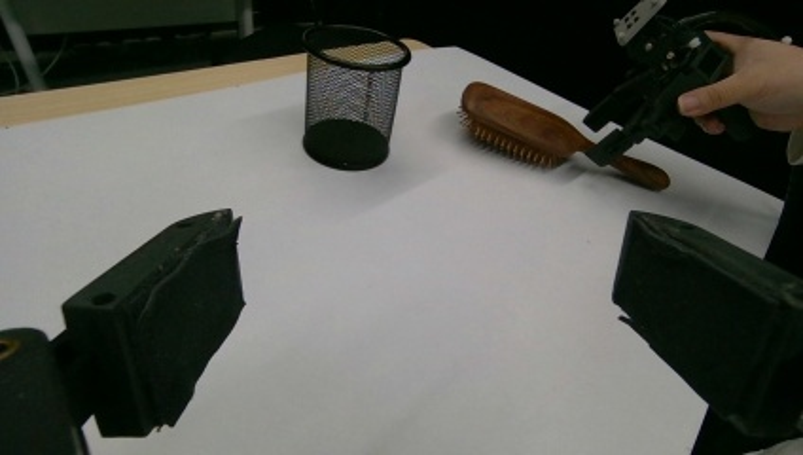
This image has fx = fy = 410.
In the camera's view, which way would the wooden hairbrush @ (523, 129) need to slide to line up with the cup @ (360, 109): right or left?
left
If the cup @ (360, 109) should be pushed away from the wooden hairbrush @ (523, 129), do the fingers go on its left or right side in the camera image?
right
